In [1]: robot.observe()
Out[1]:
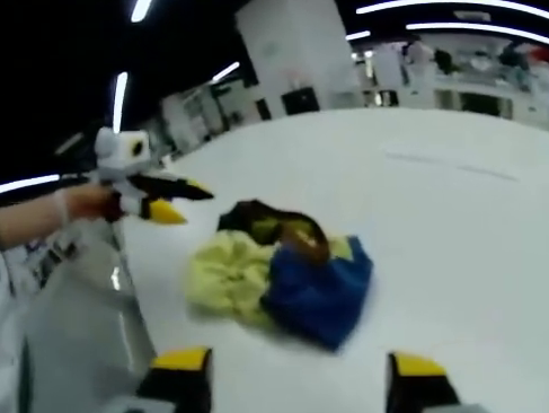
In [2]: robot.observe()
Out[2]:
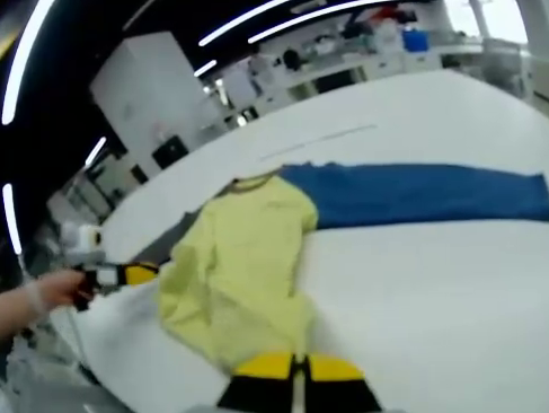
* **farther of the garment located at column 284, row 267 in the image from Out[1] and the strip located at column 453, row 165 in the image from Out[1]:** the strip
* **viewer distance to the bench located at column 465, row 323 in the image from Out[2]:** 12 centimetres
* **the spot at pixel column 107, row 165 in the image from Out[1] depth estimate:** 29 centimetres
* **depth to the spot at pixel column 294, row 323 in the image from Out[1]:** 19 centimetres
